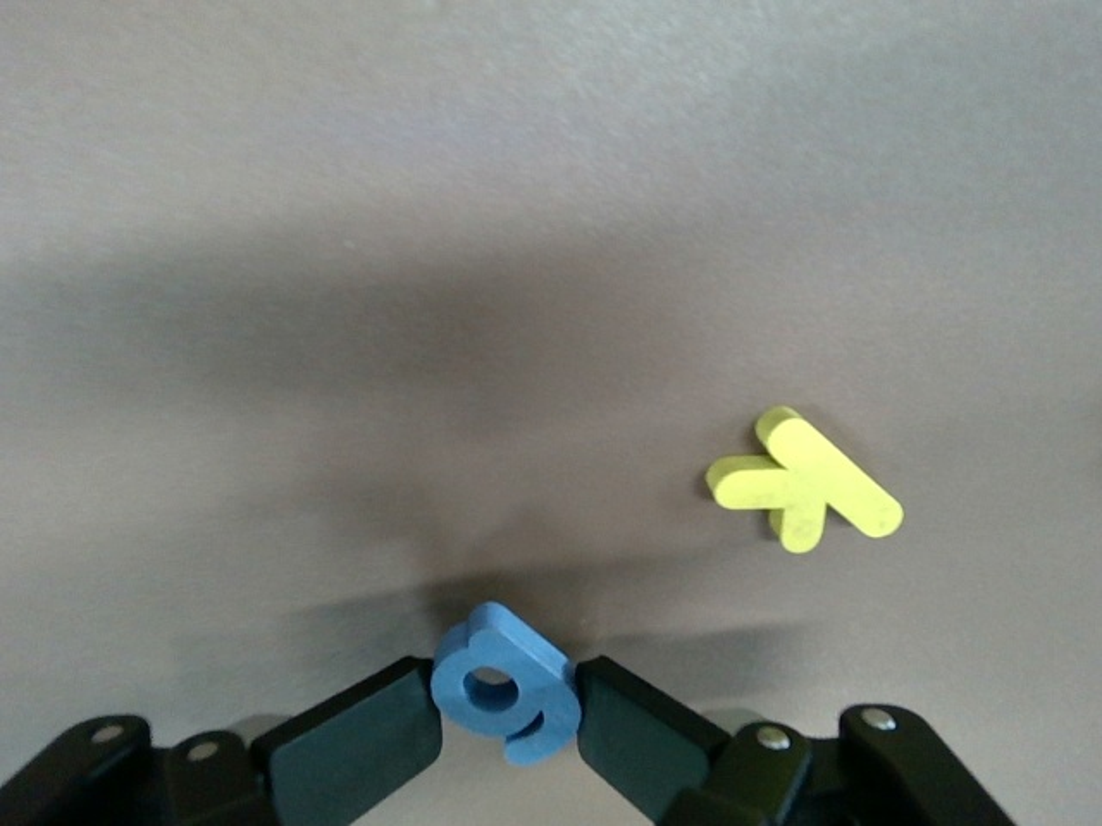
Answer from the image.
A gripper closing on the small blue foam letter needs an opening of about 3.2 centimetres.
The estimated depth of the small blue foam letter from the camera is 12.7 centimetres.
